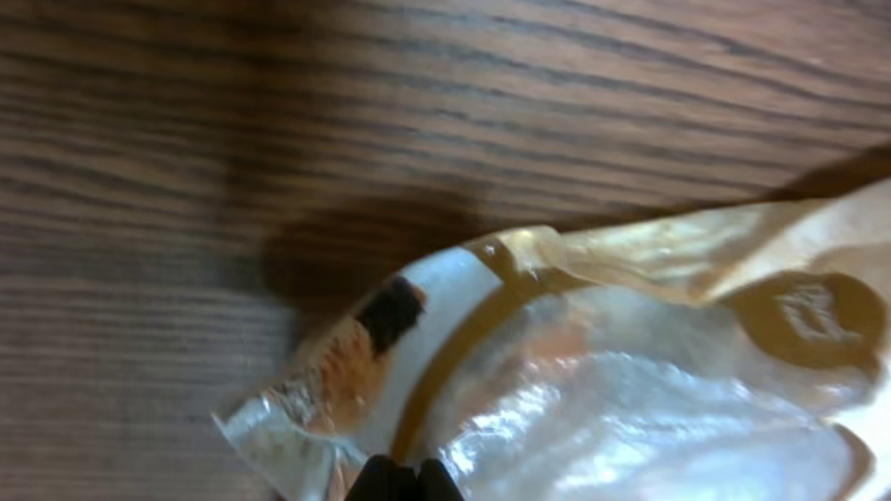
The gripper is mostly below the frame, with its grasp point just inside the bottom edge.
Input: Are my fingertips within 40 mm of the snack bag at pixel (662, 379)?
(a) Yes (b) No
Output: b
